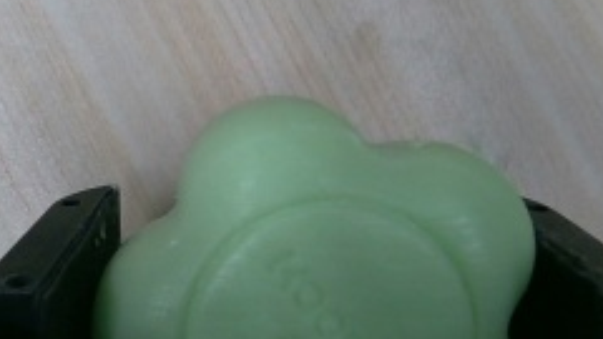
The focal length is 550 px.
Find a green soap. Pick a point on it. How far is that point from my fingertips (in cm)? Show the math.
Where the fingertips would meet: at (283, 212), depth: about 11.2 cm
Green soap: at (305, 302), depth: about 6.5 cm
Ahead = object depth - fingertip depth = 6.5 - 11.2 = -4.7 cm
Right of the fingertips: about -0.1 cm
Down from the fingertips: about 0.8 cm
Straight-line distance = sqrt(ahead^2 + right^2 + down^2) = sqrt((-4.7)^2 + (-0.1)^2 + 0.8^2) = 4.8 cm
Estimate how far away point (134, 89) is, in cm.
11.2
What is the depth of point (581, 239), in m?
0.076
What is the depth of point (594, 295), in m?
0.066
